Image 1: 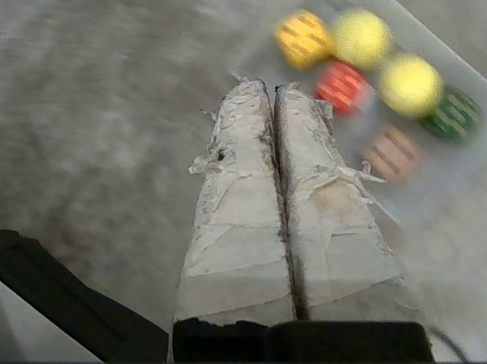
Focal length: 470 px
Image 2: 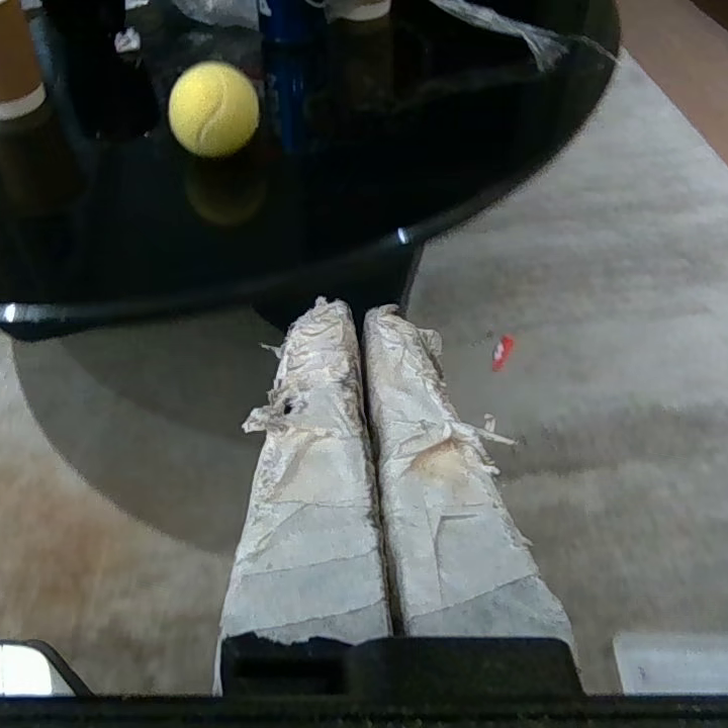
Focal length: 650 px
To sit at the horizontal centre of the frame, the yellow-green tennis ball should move right.
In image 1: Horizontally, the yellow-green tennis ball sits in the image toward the right.
